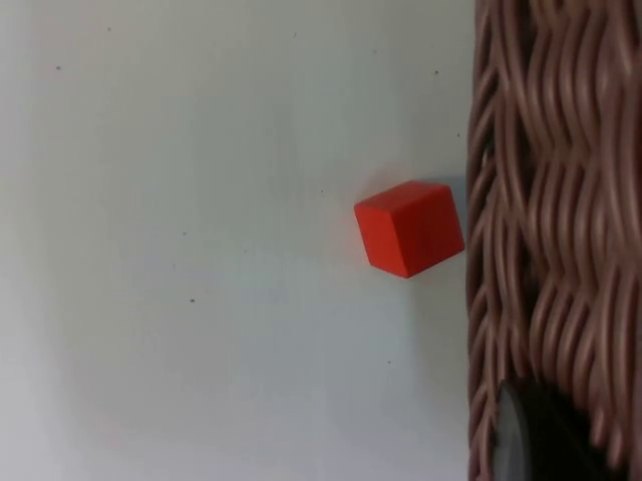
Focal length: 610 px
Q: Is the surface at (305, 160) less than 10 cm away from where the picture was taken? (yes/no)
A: No.
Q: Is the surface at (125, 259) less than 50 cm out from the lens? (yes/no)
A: Yes.
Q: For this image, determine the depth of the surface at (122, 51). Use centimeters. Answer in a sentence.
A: The photo places the surface at (122, 51) at a depth of 21.0 cm.
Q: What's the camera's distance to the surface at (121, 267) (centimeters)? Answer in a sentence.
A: The surface at (121, 267) appears at a camera distance of 22.0 cm.
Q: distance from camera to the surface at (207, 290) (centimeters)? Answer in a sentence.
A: Relative to the camera, the surface at (207, 290) sits at a depth of 23.5 cm.
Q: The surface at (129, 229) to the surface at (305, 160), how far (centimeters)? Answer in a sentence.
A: distance from the surface at (129, 229) to the surface at (305, 160) is roughly 7.2 cm
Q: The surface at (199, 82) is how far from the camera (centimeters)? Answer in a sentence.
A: The distance from the camera to the surface at (199, 82) comes out to 22.2 cm.
